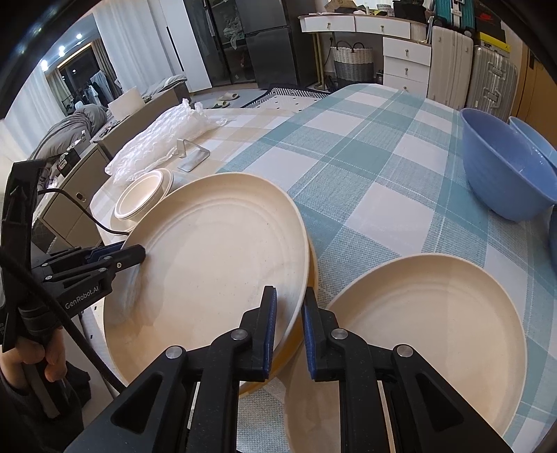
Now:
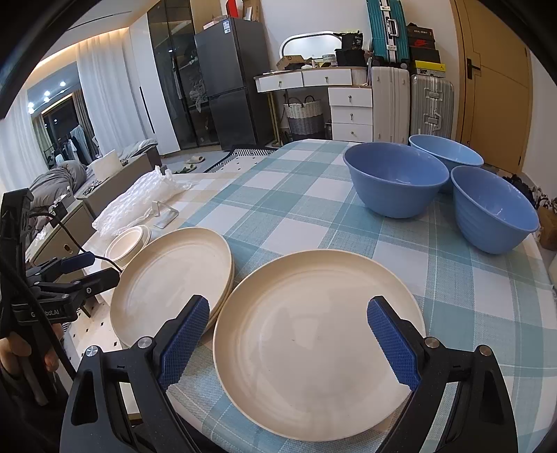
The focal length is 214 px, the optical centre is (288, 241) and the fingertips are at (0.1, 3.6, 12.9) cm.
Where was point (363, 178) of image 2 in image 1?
[496, 162]
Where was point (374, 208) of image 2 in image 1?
[485, 198]
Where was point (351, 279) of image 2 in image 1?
[471, 306]
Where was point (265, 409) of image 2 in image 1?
out of view
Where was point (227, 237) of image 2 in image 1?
[292, 199]
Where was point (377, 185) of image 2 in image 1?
[508, 177]
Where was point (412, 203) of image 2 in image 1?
[528, 209]
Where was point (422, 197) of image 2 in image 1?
[540, 207]
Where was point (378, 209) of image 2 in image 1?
[490, 201]
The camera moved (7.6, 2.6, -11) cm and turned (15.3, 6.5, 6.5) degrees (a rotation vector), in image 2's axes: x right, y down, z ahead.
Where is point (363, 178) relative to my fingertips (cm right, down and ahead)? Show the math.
Match in image 1: (496, 162)
Lens distortion: too large to triangulate
Estimated depth ≈ 26.6 cm
Right of the camera ≈ 10.0 cm
Down from the camera ≈ -8.5 cm
From the fingertips = (right, down, depth) - fingertips = (10.0, -8.5, 26.6) - (0.1, 3.6, 12.9) = (9.9, -12.1, 13.7) cm
Would the fingertips close on that exact spot? no
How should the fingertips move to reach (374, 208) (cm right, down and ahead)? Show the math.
Match in image 1: (485, 198)
Lens distortion: too large to triangulate
Estimated depth ≈ 31.0 cm
Right of the camera ≈ 13.3 cm
Down from the camera ≈ -5.1 cm
From the fingertips = (right, down, depth) - fingertips = (13.3, -5.1, 31.0) - (0.1, 3.6, 12.9) = (13.2, -8.7, 18.1) cm
Would the fingertips close on that exact spot? no
